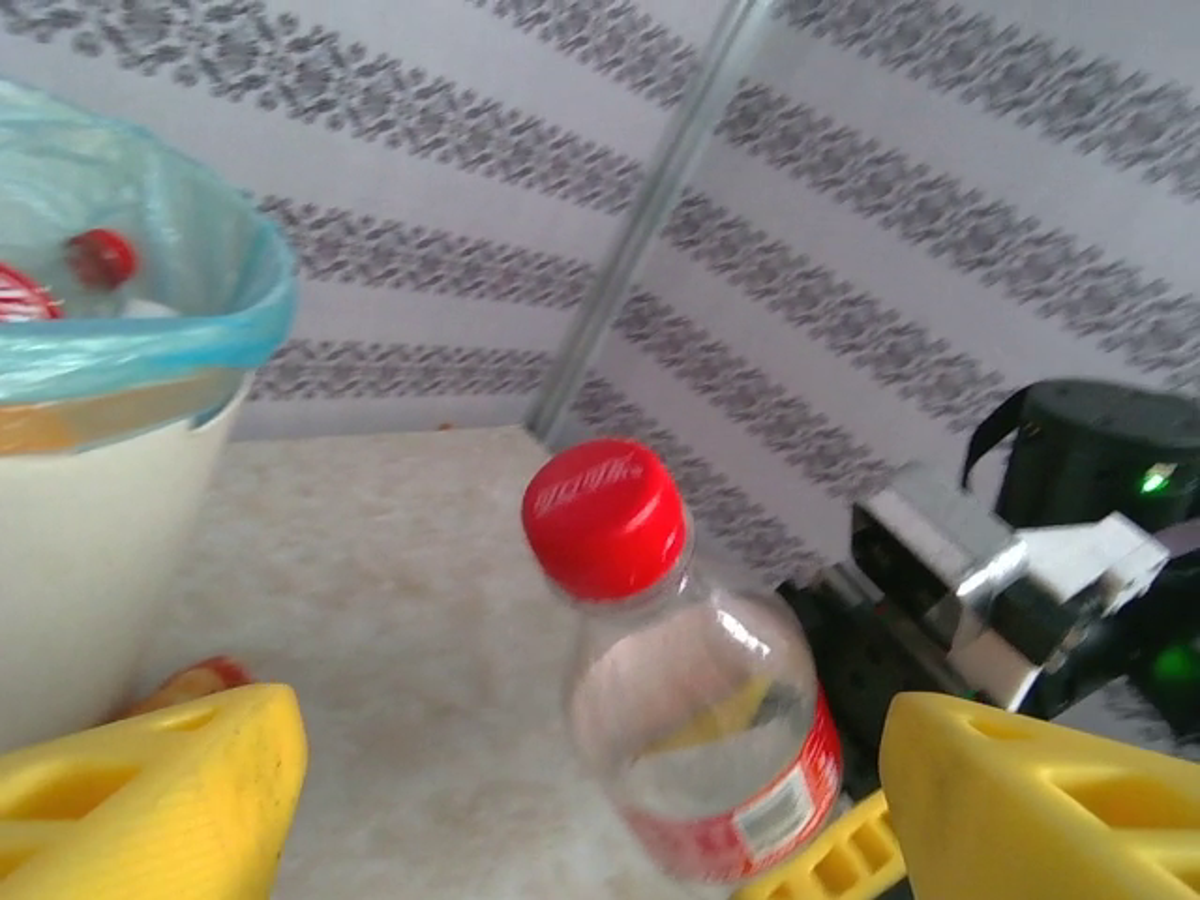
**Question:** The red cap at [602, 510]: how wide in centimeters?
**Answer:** 2.9

